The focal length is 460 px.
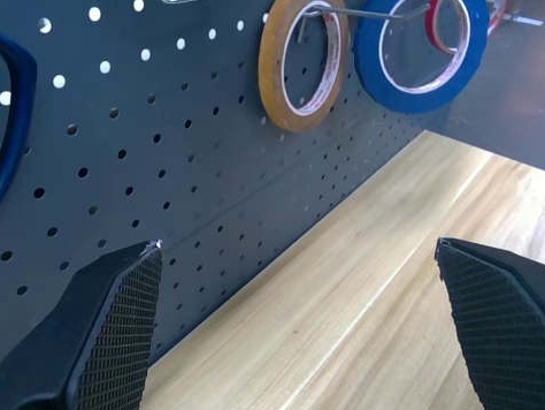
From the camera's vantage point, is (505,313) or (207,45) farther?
(207,45)

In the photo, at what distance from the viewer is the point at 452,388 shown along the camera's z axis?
1.093 feet

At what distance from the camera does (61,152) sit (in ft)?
0.672

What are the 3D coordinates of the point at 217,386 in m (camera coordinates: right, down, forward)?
(-0.039, 0.131, 0.324)

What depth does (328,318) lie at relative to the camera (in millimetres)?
378

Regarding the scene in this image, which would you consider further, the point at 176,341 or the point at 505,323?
the point at 176,341

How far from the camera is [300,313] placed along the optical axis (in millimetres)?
381

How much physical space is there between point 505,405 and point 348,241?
1.244 feet

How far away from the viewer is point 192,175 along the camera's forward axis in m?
0.287

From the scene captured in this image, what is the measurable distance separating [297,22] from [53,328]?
10.45 inches

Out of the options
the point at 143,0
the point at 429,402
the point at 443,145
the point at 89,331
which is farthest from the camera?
the point at 443,145

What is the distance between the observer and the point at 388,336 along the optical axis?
367 mm

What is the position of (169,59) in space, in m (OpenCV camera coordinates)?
(-0.053, -0.075, 0.233)

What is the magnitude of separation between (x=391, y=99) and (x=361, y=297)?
181mm

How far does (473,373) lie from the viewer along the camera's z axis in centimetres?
9.0

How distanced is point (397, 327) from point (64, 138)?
0.957 ft

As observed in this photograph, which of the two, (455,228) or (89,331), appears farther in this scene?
(455,228)

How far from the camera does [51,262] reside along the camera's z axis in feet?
0.741

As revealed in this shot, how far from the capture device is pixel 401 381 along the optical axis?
336 mm

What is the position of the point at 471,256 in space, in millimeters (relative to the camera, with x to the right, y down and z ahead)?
(40, 10, 92)

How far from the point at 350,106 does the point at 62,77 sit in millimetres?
288

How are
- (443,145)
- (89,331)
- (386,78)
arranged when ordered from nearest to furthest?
(89,331) < (386,78) < (443,145)

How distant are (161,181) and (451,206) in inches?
14.20
